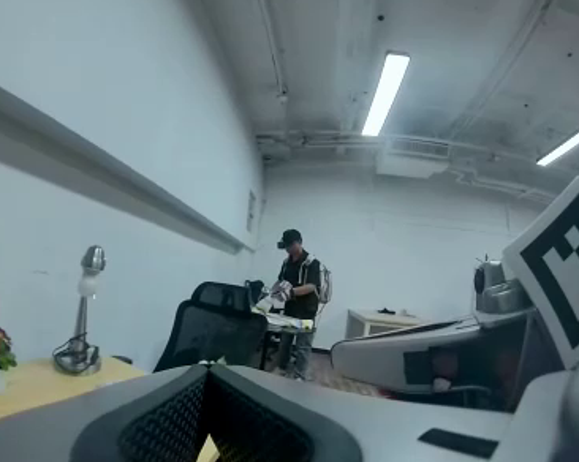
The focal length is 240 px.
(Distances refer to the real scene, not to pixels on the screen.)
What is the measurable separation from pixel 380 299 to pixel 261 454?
4.14m

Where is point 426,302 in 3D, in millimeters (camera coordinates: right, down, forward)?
(2268, 1107, 3824)

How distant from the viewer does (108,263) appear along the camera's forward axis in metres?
0.90

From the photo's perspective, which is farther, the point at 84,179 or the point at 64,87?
the point at 84,179

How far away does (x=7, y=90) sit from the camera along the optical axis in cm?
28.6

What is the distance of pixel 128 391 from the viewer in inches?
2.44

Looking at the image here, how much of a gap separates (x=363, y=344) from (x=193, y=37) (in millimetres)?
2013

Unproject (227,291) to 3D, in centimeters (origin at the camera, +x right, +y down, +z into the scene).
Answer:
(-33.9, 34.6, 128.3)

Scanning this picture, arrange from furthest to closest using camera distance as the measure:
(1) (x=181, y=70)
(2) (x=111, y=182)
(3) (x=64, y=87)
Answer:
(1) (x=181, y=70), (2) (x=111, y=182), (3) (x=64, y=87)

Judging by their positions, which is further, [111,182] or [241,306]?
[241,306]

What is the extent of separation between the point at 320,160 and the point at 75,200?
13.179 ft

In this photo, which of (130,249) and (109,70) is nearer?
(109,70)

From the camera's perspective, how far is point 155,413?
57mm

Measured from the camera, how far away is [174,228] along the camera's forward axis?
1.55 meters

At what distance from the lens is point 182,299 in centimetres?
172.8

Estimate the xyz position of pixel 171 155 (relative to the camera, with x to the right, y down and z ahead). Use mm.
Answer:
(-640, -442, 1204)

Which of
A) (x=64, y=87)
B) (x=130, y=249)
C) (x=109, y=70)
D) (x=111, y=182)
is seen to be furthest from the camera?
(x=130, y=249)

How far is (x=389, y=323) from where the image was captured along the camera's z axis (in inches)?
113.89

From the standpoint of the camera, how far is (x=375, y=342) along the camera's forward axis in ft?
0.48

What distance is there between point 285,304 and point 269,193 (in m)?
2.36

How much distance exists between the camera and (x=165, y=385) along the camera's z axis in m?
0.07

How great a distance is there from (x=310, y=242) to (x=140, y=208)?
10.031 ft

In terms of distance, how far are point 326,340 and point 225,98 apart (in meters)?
3.54
